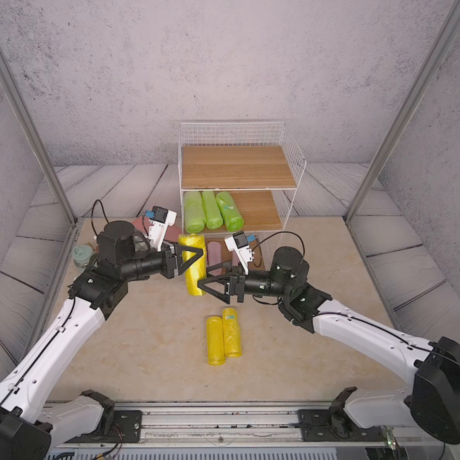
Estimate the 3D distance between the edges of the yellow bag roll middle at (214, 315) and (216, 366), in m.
0.141
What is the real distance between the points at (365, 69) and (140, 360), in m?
1.069
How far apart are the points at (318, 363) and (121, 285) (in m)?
0.649
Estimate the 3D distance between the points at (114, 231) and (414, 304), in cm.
94.2
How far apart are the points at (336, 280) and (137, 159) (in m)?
0.839
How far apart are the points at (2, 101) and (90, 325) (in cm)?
75.2
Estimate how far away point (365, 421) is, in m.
0.602
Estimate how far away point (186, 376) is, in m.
0.832
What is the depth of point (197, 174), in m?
0.776
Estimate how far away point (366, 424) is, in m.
0.602
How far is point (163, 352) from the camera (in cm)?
88.4
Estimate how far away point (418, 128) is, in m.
0.888
